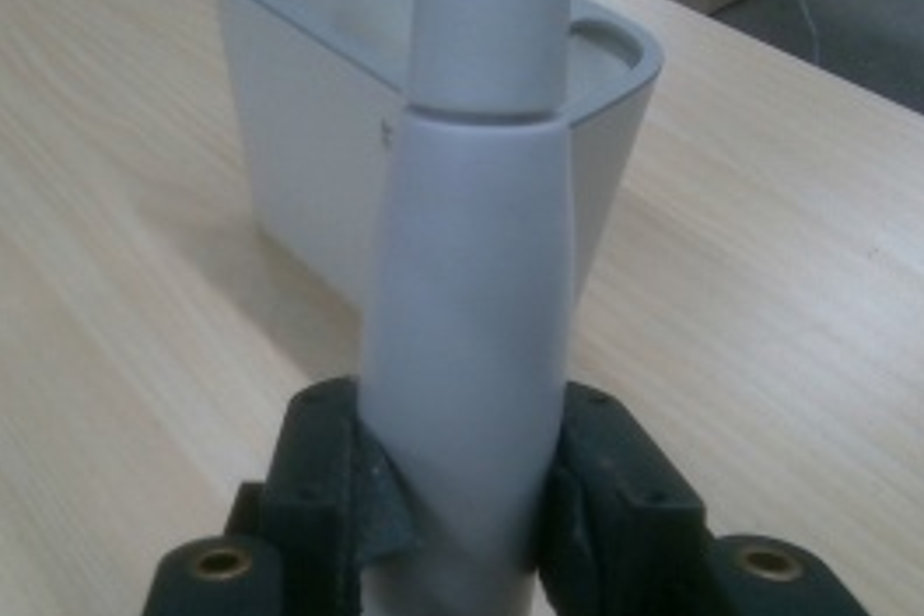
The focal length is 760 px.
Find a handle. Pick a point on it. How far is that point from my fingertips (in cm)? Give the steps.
Where the fingertips would meet: pixel (436, 432), depth ~ 11.2 cm
Handle: pixel (470, 390), depth ~ 8.3 cm
Forward = object depth - fingertip depth = 8.3 - 11.2 = -2.9 cm
Right of the fingertips ~ 0.1 cm
Down from the fingertips ~ -0.6 cm
Straight-line distance = sqrt(forward**2 + right**2 + down**2) = sqrt((-2.9)**2 + 0.1**2 + (-0.6)**2) = 3.0 cm
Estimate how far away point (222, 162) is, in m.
0.36
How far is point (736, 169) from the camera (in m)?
0.37
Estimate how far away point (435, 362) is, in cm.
8.2
